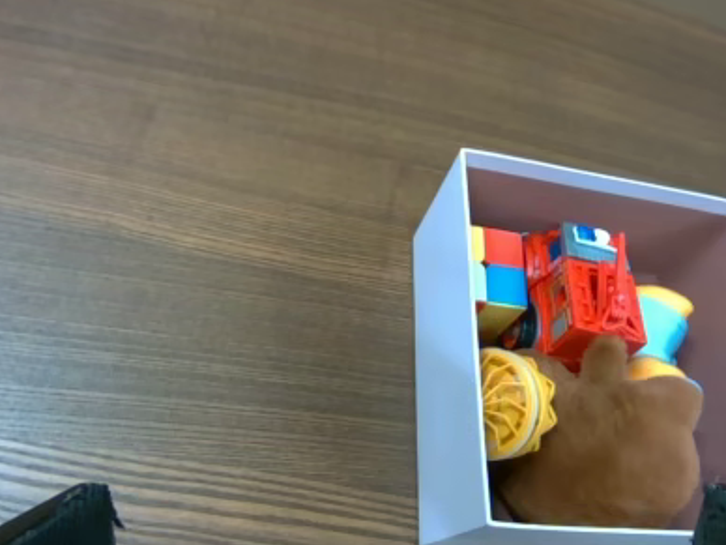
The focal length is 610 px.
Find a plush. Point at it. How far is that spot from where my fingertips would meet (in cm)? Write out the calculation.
Where the fingertips would meet: at (403, 514), depth ~ 9.5 cm
Plush: at (609, 476), depth ~ 27.1 cm
Forward = object depth - fingertip depth = 27.1 - 9.5 = 17.6 cm
Right of the fingertips ~ 9.0 cm
Down from the fingertips ~ 4.6 cm
Straight-line distance = sqrt(forward**2 + right**2 + down**2) = sqrt(17.6**2 + 9.0**2 + 4.6**2) = 20.3 cm
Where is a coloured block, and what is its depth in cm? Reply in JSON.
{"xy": [506, 278], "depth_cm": 34.0}
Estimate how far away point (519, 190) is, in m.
0.348
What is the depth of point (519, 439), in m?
0.272
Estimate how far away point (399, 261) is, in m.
0.386
